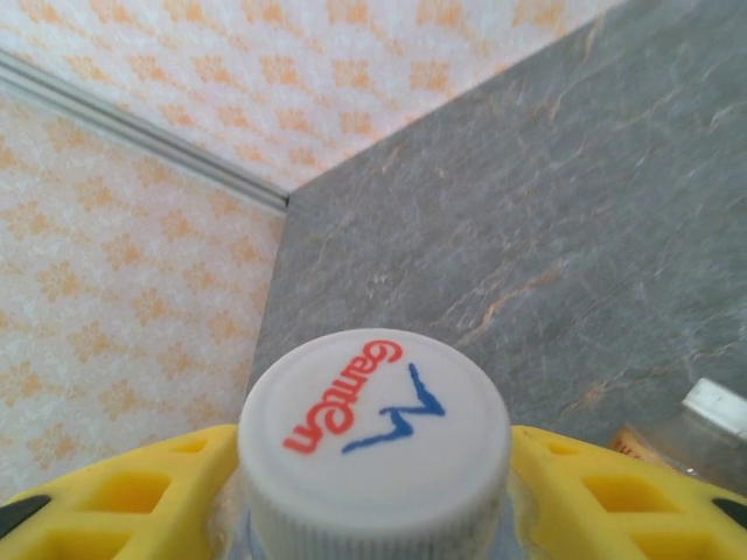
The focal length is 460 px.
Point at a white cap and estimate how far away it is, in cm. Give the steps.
Location: (375, 432)
Opposite edges: (238, 444), (509, 444)
Size in pixels = 509 - 238 = 271 px
Real size ≈ 4.3 cm
Depth = focal length * real size / size in pixels = 460 * 4.3 / 271 = 7.3 cm
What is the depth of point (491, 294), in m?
0.406
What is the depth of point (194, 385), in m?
0.735
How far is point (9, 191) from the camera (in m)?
0.615
